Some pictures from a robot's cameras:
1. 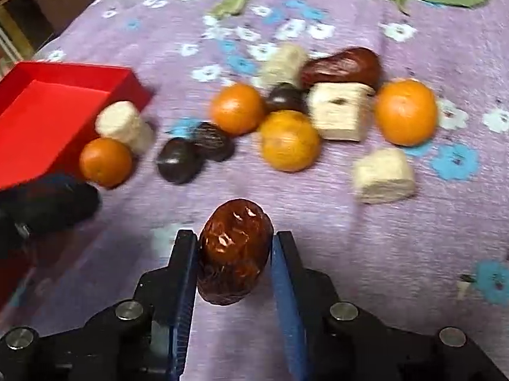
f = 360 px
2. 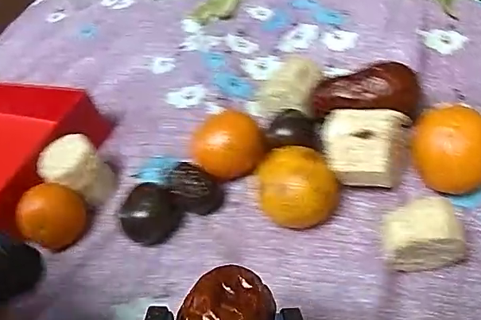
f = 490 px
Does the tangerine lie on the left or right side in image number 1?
right
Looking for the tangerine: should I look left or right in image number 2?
right
